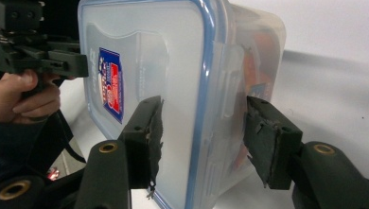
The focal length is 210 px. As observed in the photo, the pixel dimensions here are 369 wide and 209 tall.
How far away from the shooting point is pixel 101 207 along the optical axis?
0.153ft

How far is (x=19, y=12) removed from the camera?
8.90 inches

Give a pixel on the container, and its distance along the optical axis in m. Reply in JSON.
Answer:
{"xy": [162, 47], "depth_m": 0.105}

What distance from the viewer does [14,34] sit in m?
0.229

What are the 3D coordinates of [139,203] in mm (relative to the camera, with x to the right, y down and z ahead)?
(-44, 97, 203)

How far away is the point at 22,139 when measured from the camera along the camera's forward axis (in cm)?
29.3

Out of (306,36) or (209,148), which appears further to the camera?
(306,36)

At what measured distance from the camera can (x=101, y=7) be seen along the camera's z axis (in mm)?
184

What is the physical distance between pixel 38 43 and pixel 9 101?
7.7 cm

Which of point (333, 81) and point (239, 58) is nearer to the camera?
point (239, 58)

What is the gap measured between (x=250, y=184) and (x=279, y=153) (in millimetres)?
85

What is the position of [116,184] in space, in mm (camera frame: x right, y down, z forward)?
(-18, 21, 53)

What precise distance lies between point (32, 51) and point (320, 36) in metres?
0.270

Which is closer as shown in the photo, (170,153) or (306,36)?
(170,153)

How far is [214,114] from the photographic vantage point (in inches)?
3.41

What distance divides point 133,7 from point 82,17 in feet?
0.390

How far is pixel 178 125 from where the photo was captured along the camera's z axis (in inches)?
3.84

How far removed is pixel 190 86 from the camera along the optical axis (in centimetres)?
8.9
